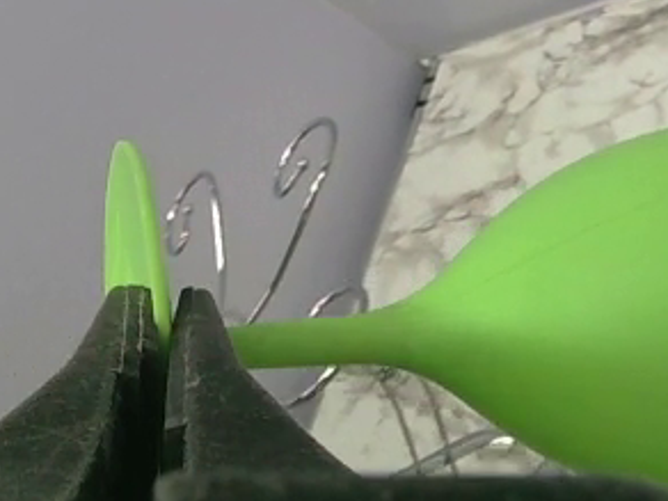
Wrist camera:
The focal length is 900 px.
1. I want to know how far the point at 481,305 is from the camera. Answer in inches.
6.8 in
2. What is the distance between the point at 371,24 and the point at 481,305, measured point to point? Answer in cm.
86.1 cm
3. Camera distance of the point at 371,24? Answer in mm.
995 mm
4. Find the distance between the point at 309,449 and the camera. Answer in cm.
8.2 cm
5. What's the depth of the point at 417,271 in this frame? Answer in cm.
86.5 cm
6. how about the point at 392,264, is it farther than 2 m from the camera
no
